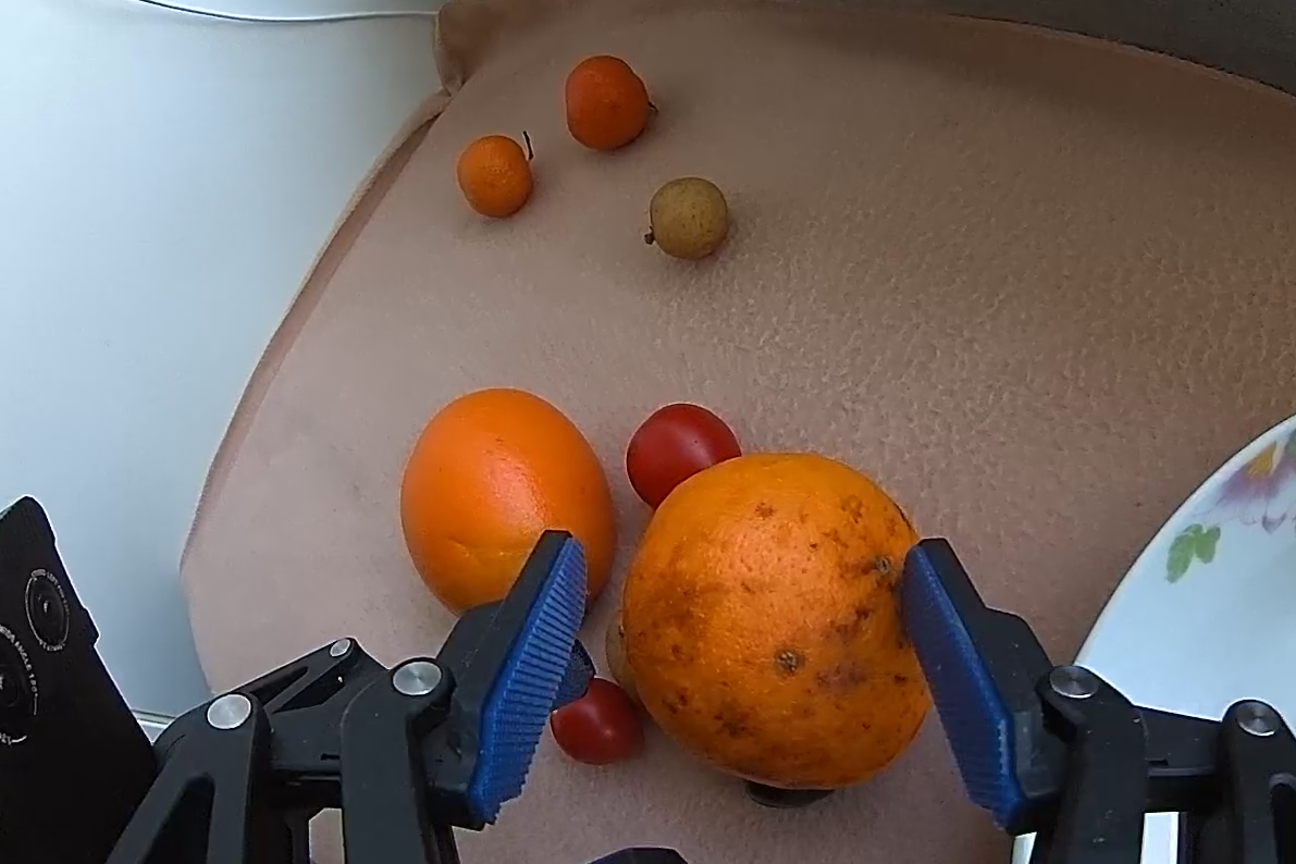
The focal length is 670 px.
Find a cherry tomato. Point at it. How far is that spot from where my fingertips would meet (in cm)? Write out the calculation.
Where the fingertips would meet: at (742, 563), depth: about 12.9 cm
Cherry tomato: at (680, 440), depth: about 17.9 cm
Forward = object depth - fingertip depth = 17.9 - 12.9 = 5.0 cm
Right of the fingertips: about -1.6 cm
Down from the fingertips: about -2.0 cm
Straight-line distance = sqrt(forward^2 + right^2 + down^2) = sqrt(5.0^2 + (-1.6)^2 + (-2.0)^2) = 5.6 cm
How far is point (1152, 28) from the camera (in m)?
0.154
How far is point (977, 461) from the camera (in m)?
0.166
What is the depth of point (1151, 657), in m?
0.112
